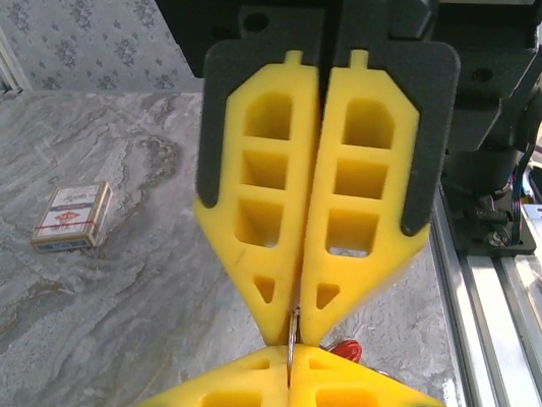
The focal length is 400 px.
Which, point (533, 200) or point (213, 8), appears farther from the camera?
point (533, 200)

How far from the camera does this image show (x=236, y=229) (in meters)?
0.091

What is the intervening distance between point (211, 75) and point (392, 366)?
266 mm

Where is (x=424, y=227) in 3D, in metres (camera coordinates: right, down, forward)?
(0.032, 0.005, 0.082)

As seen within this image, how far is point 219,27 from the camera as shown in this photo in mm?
109

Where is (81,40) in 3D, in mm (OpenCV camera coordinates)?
(-337, -290, 724)

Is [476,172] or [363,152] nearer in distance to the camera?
[363,152]

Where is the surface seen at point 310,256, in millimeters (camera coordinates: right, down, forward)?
(9, 12, 86)

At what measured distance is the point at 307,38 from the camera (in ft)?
0.298

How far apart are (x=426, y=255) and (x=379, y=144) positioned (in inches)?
11.87

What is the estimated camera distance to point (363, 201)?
84mm

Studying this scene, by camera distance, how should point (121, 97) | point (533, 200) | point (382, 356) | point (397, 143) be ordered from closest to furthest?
point (397, 143) < point (382, 356) < point (533, 200) < point (121, 97)

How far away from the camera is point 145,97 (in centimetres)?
64.9

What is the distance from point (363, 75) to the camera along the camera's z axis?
0.279 ft

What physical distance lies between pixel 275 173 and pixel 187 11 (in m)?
0.050

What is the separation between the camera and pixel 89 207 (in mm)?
423

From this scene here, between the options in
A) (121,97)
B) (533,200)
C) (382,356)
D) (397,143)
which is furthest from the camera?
(121,97)

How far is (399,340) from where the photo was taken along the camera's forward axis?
0.302m

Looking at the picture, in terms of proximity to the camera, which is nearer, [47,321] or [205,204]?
[205,204]

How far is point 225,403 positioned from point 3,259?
0.419m

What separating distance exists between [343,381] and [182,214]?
1.238 feet

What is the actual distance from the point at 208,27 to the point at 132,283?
0.996 ft

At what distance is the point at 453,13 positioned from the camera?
0.105 m
